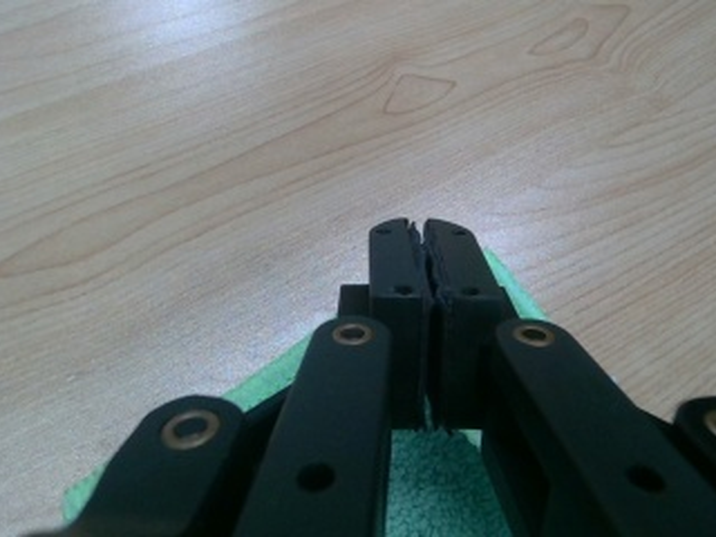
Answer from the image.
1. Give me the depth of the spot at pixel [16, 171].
5.6 inches
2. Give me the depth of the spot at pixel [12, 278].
5.1 inches
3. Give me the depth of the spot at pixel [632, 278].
5.9 inches
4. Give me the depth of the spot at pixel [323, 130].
6.3 inches
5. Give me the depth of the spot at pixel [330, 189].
5.9 inches
